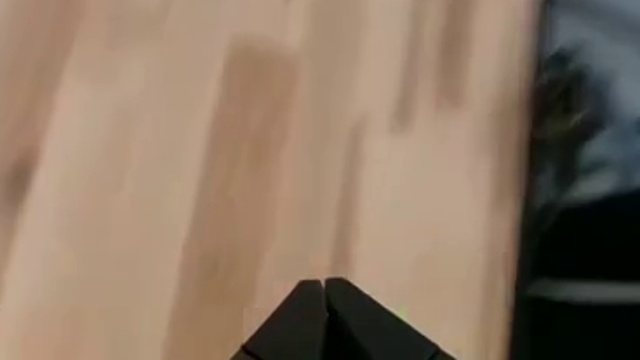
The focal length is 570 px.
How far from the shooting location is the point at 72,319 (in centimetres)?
28.4

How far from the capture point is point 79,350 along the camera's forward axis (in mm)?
283

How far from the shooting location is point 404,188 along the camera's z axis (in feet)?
1.280

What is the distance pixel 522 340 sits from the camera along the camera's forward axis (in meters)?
0.414

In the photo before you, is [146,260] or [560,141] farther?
[560,141]

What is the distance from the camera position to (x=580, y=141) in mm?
418

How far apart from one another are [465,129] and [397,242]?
0.104 meters

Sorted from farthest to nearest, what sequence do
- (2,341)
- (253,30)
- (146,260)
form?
(253,30)
(146,260)
(2,341)

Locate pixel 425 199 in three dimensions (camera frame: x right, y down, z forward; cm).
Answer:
(7.2, 1.4, 39.7)

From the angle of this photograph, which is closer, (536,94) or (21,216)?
(21,216)

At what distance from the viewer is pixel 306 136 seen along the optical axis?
0.364m

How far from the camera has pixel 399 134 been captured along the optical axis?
0.396 meters

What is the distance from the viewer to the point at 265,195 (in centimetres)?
34.5

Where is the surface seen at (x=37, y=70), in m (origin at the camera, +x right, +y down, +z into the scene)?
(-0.154, -0.060, 0.298)

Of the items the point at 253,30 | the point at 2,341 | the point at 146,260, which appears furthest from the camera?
the point at 253,30

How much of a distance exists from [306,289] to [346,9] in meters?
0.326

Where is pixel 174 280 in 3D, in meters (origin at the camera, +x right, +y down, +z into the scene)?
(-0.082, 0.057, 0.311)

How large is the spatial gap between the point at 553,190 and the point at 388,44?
0.163 metres

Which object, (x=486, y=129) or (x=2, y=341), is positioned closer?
(x=2, y=341)

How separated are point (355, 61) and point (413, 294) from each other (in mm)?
162

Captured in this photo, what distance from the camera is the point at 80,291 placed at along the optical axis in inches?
11.35

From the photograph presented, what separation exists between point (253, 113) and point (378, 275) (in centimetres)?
13.2

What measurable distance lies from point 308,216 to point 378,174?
60 millimetres
